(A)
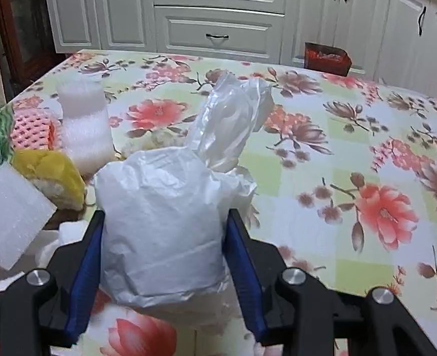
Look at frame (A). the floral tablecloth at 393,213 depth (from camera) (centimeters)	27
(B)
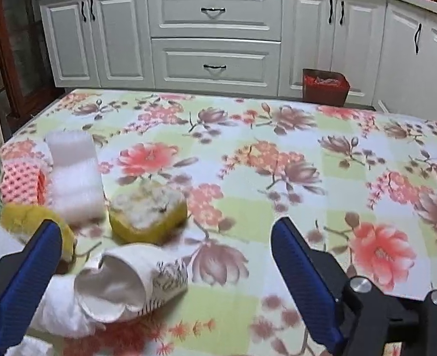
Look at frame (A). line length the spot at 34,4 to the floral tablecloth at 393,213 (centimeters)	235
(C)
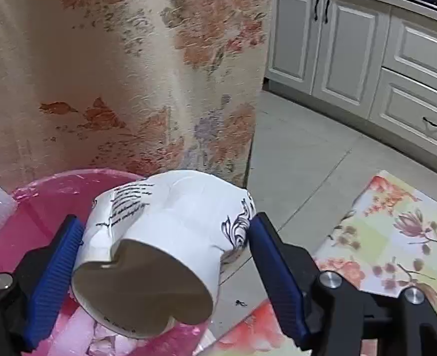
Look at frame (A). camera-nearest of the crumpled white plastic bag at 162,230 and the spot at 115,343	crumpled white plastic bag at 162,230
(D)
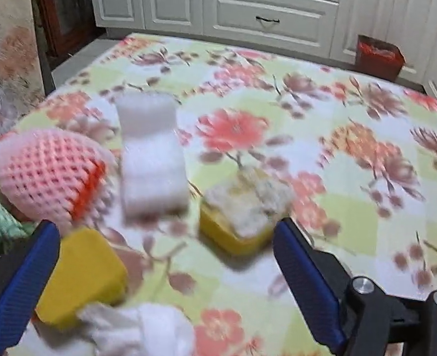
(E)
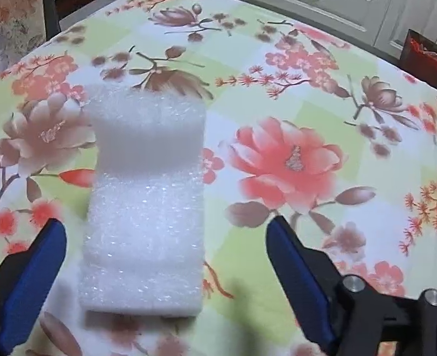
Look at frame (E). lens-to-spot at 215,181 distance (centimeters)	18
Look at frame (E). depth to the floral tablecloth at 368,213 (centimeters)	18
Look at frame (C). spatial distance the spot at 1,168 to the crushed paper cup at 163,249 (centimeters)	29
